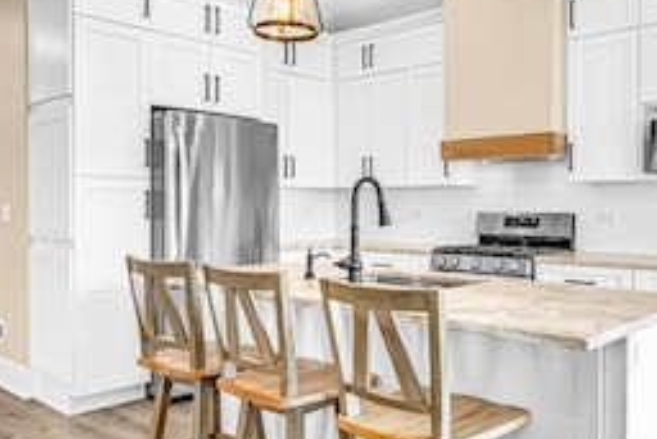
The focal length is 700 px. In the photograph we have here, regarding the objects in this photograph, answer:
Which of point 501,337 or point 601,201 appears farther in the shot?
point 601,201

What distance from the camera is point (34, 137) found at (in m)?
4.50

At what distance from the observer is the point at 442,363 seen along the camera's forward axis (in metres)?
1.68

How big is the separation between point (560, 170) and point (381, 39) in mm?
1778

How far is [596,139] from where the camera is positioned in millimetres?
4047

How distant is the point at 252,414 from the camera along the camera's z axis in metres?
2.56

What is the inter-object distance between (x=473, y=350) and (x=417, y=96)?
3.34 metres

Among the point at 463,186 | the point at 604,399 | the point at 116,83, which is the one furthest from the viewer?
the point at 463,186

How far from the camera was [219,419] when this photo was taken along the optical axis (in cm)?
298

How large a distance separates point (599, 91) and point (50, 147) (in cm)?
328

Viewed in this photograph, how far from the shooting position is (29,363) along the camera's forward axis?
450 cm

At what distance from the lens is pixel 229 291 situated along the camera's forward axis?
7.65 feet

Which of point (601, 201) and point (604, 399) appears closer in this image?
point (604, 399)

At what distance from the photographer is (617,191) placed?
427 cm

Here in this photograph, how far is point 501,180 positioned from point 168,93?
2.33 metres

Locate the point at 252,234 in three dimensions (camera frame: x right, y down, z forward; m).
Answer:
(-0.48, 0.10, 4.71)

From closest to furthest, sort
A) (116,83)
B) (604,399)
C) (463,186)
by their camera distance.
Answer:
(604,399) → (116,83) → (463,186)

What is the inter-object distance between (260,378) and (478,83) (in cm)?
284

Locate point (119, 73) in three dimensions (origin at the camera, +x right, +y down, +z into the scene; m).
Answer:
(-1.21, -0.86, 4.29)

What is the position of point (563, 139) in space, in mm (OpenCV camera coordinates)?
(1455, -489, 4163)

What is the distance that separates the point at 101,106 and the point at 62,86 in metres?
0.23

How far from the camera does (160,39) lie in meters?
4.47
